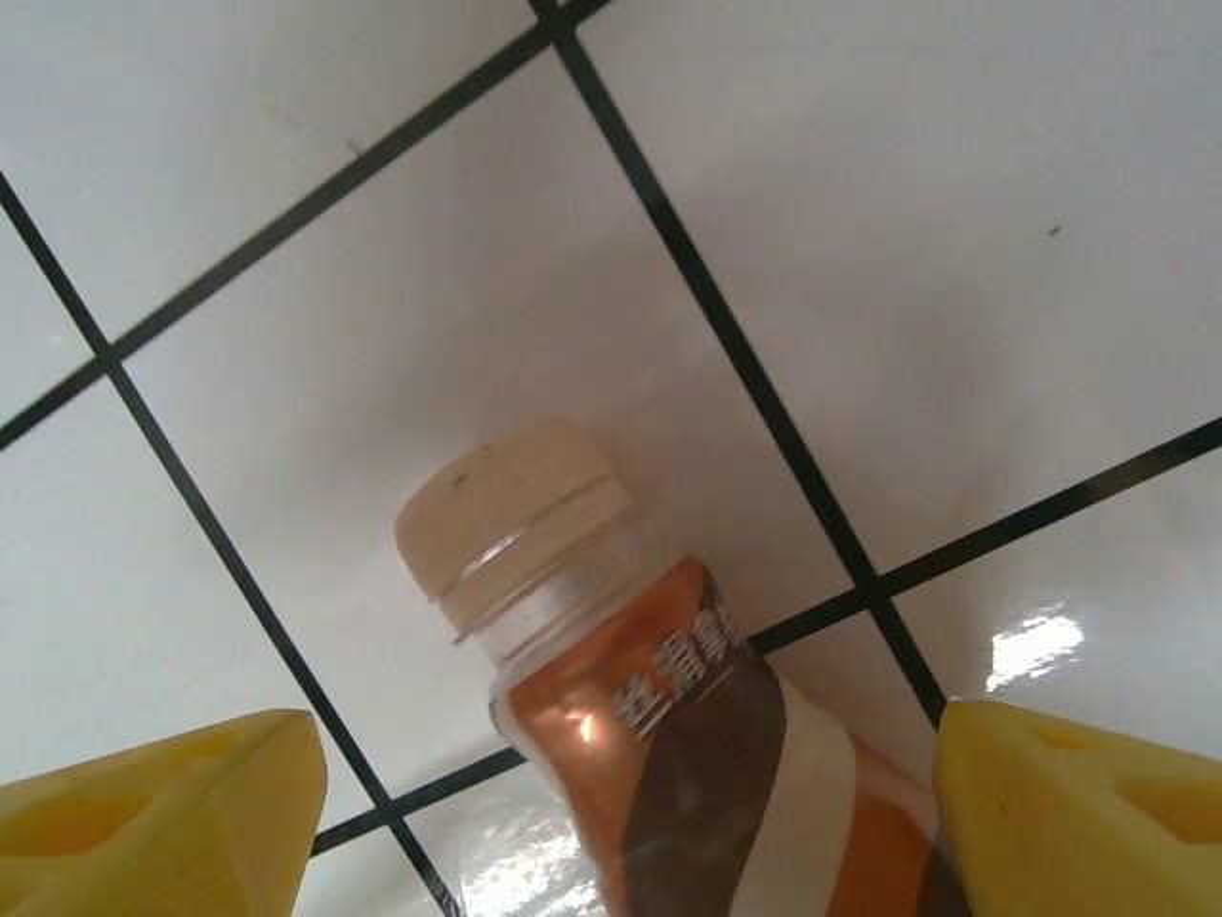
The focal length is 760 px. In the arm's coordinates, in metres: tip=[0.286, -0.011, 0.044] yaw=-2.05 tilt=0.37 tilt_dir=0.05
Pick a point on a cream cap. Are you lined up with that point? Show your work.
Cream cap: pixel (510, 511)
Where the gripper would land: (631, 732)
Gap right in the image ≈ -0.020 m
Gap up in the image ≈ 0.026 m
Image right, in the arm's axes = (cos(yaw), sin(yaw)) = (cos(-2.05), sin(-2.05)) = (-0.461, -0.887)
Image up, in the arm's axes = (-sin(yaw), cos(yaw)) = (0.887, -0.461)
Move = gap right × image right + gap up × image up = -0.020 × (-0.461, -0.887) + 0.026 × (0.887, -0.461) = (0.032, 0.006) m
Goal = tip + move = (0.286, -0.011) + (0.032, 0.006) = (0.318, -0.005) m
Distance to move = √(0.032² + 0.006²) = 0.033 m
Lined up (within 0.02 m)? 0.033 ≥ 0.02, so no
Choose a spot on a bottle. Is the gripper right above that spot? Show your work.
Bottle: pixel (722, 801)
Where the gripper would land: (631, 732)
Gap right in the image ≈ 0.011 m
Gap up in the image ≈ -0.009 m
Image right, in the arm's axes = (cos(yaw), sin(yaw)) = (cos(-2.05), sin(-2.05)) = (-0.461, -0.887)
Image up, in the arm's axes = (-sin(yaw), cos(yaw)) = (0.887, -0.461)
Move = gap right × image right + gap up × image up = 0.011 × (-0.461, -0.887) + (-0.009) × (0.887, -0.461) = (-0.013, -0.006) m
Goal = tip + move = (0.286, -0.011) + (-0.013, -0.006) = (0.273, -0.017) m
Distance to move = √((-0.013)² + (-0.006)²) = 0.014 m
Lined up (within 0.02 m)? 0.014 < 0.02, so yes
